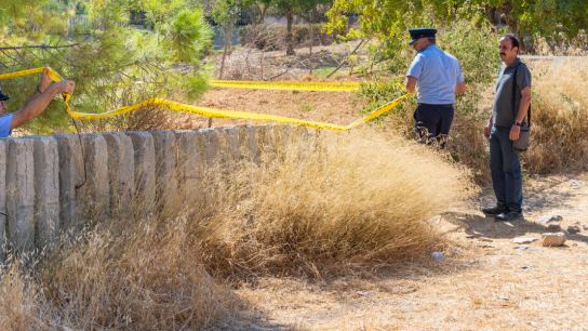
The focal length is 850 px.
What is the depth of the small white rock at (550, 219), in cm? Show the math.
Edges: (539, 221), (562, 216)
Actual span ≈ 21.9 cm
Span in the image = √((562 - 539)² + (221 - 216)²) = 24 px
Distance from the camera = focal length · actual span / span in the image = 850 · 21.9 / 24 = 775.6 cm
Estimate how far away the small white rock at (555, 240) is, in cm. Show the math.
Edges: (541, 240), (566, 239)
Actual span ≈ 19.9 cm
Span in the image = √((566 - 541)² + (240 - 239)²) = 25 px
Distance from the camera = focal length · actual span / span in the image = 850 · 19.9 / 25 = 676.6 cm
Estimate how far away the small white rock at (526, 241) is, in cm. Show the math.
Edges: (511, 240), (537, 240)
Actual span ≈ 21.6 cm
Span in the image = 537 - 511 = 26 px
Distance from the camera = focal length · actual span / span in the image = 850 · 21.6 / 26 = 706.2 cm
